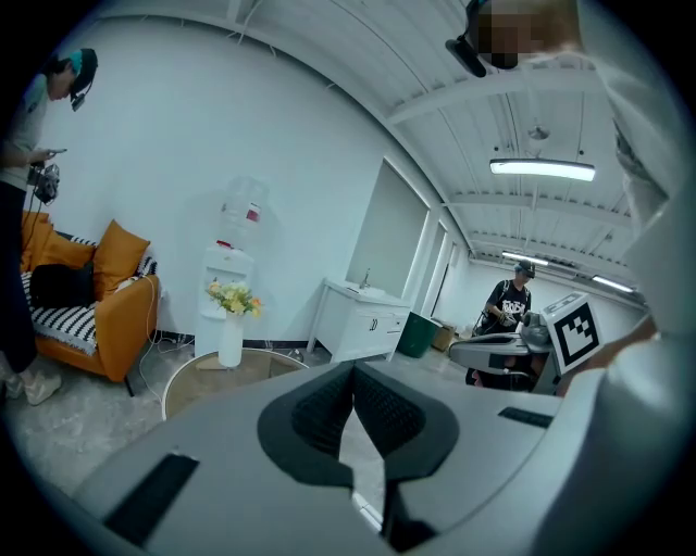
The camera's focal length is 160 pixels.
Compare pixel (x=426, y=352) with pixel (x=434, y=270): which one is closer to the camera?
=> pixel (x=426, y=352)
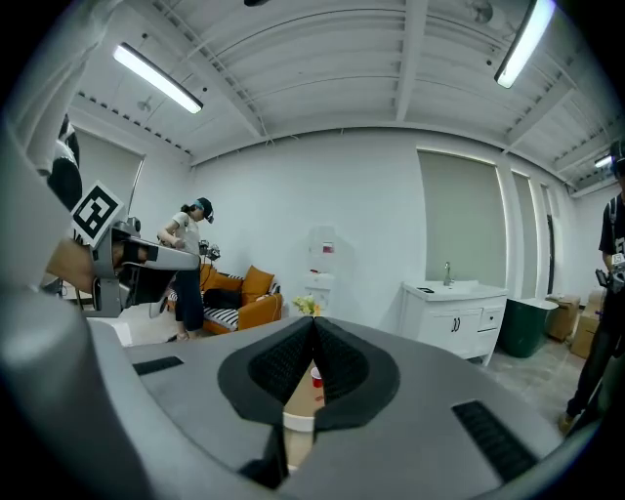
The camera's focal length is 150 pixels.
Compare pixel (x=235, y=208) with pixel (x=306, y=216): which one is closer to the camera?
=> pixel (x=306, y=216)
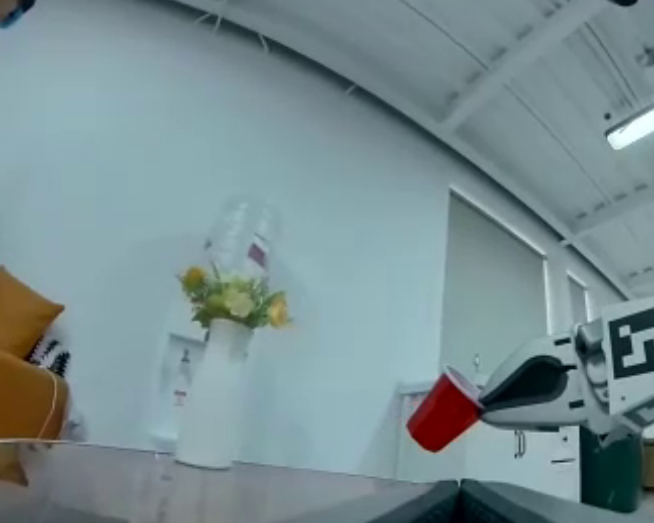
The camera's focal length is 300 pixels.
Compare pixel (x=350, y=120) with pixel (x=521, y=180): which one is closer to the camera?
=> pixel (x=350, y=120)
